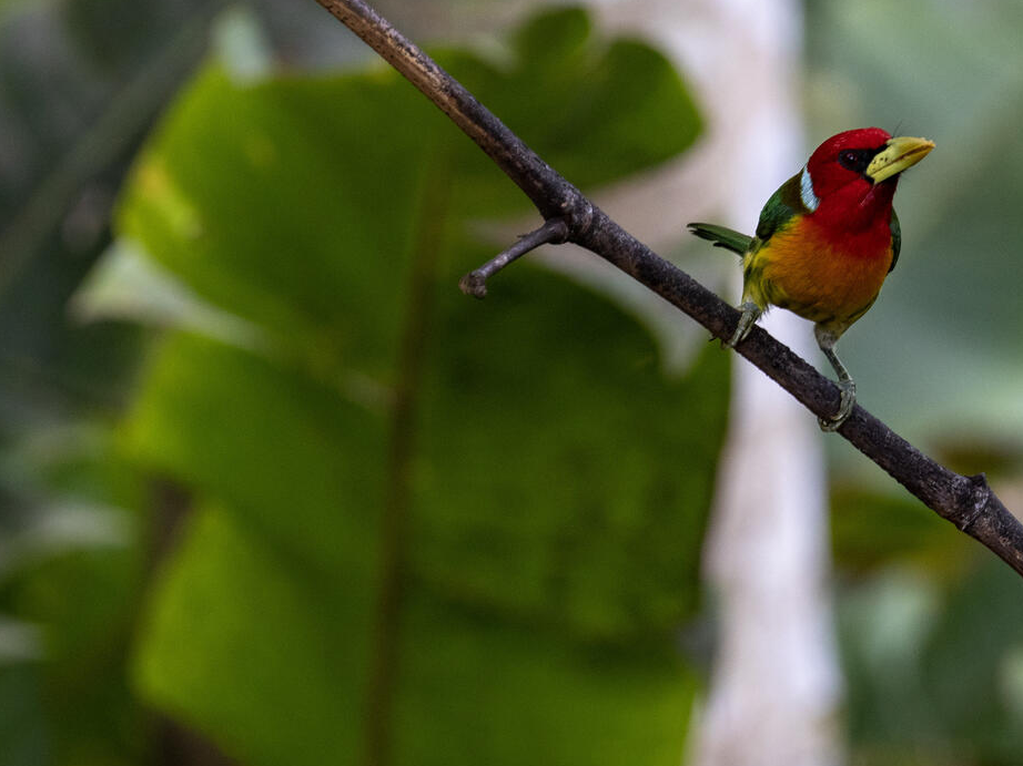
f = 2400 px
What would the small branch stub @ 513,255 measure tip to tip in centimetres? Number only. 4.2
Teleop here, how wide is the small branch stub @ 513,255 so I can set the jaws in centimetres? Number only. 0.5
